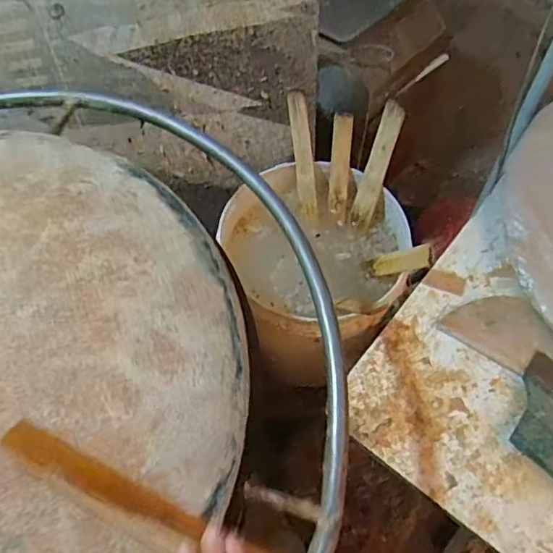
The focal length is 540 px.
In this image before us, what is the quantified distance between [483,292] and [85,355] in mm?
538

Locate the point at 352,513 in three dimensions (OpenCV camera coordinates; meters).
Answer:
(0.142, 0.442, 1.010)

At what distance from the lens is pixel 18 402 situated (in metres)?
0.49

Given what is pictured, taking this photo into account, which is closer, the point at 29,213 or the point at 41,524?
the point at 41,524

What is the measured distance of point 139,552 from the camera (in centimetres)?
42.9

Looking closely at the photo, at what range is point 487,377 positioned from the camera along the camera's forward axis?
700 millimetres

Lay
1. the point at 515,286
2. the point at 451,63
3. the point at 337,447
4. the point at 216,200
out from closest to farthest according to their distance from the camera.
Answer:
the point at 337,447, the point at 515,286, the point at 216,200, the point at 451,63

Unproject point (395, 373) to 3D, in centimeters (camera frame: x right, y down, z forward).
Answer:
(15.4, 12.5, 70.1)

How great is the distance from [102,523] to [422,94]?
64.40 inches

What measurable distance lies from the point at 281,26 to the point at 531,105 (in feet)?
1.90

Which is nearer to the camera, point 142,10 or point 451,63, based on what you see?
point 142,10

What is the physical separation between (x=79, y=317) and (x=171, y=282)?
0.10m

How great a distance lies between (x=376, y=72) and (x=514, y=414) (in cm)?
74.3

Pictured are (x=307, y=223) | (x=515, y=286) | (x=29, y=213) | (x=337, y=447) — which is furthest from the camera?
(x=307, y=223)

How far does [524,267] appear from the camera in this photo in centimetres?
74.3

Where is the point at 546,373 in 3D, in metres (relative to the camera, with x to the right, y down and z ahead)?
(0.342, 0.123, 0.686)

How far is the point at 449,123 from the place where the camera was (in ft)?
5.57

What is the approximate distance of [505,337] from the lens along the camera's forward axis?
71.7cm

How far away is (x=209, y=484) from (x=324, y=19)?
131.9 cm

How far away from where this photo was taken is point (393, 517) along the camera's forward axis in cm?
102.7

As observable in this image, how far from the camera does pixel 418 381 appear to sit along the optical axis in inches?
27.41

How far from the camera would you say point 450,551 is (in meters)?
1.17
